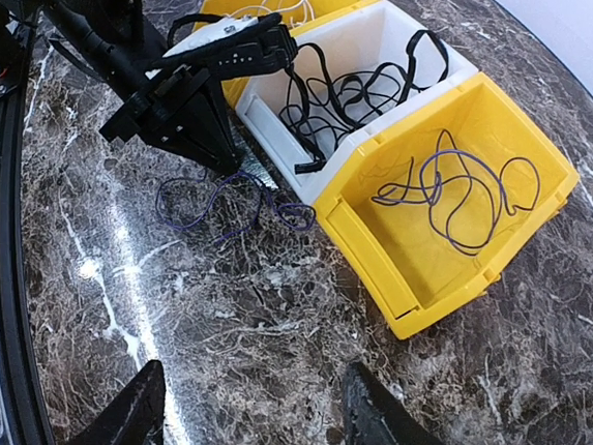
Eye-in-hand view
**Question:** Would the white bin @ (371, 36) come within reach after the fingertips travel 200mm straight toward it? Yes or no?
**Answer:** No.

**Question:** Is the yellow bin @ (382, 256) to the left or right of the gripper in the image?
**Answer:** Right.

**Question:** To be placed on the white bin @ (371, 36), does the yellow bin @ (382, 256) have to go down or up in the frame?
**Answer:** Up.

